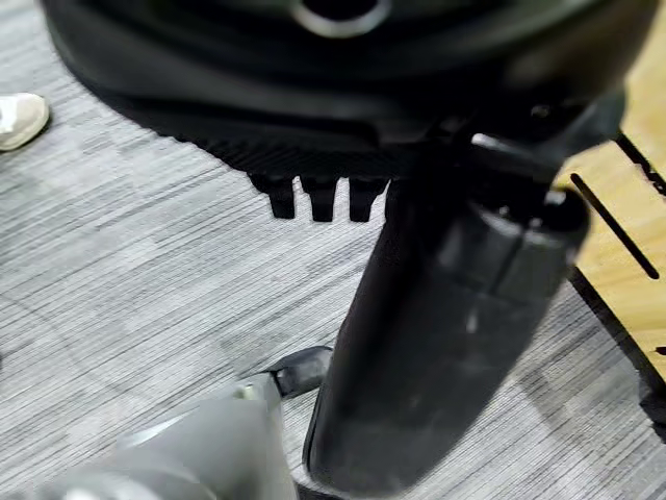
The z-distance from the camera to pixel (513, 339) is 2 in.
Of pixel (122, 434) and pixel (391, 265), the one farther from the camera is pixel (122, 434).
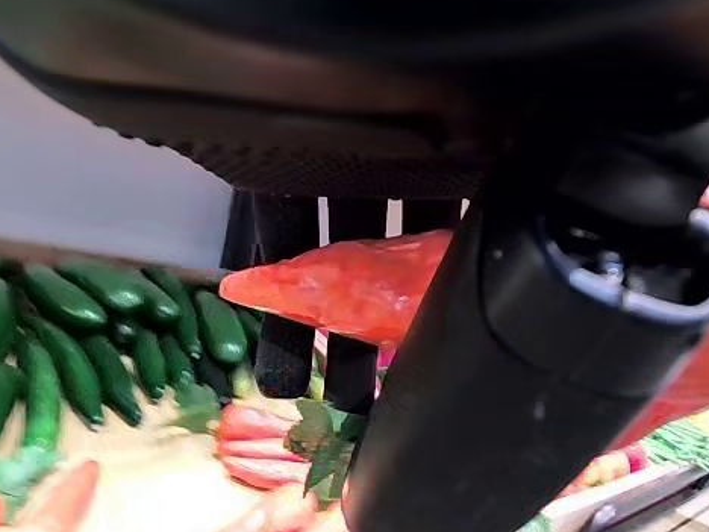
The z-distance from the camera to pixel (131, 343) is 21 in.
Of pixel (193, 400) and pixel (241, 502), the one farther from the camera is pixel (193, 400).
